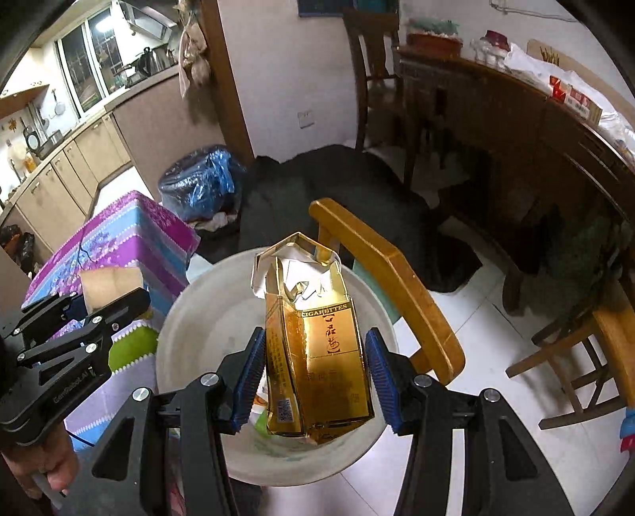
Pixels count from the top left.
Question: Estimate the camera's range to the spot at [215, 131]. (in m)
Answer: Approximately 1.099 metres.

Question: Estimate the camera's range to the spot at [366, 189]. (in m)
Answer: Approximately 0.924 metres.

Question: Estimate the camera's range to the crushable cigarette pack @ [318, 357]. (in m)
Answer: Approximately 0.110 metres.

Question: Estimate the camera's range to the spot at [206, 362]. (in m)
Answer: Approximately 0.291 metres.

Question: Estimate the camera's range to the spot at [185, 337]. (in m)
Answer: Approximately 0.254 metres.

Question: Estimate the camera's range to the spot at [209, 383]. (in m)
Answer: Approximately 0.071 metres.

